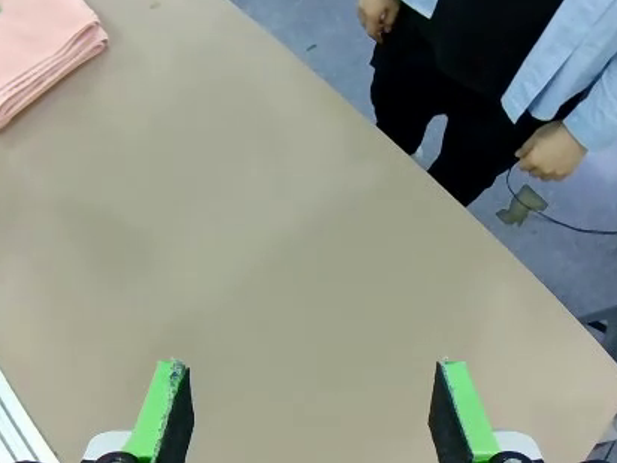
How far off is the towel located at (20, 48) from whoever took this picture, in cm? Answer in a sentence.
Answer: The depth is 69.6 cm.
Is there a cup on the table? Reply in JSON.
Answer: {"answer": "no"}
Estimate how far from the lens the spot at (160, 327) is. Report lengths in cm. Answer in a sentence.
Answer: The spot at (160, 327) sits about 61.0 cm away.
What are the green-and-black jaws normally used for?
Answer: Gripping and holding objects
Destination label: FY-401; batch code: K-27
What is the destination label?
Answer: The destination label is FY-401.
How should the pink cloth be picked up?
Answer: Gently, keeping its folds together
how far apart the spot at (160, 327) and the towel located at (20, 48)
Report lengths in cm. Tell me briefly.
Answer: Looks like 47.1 cm.
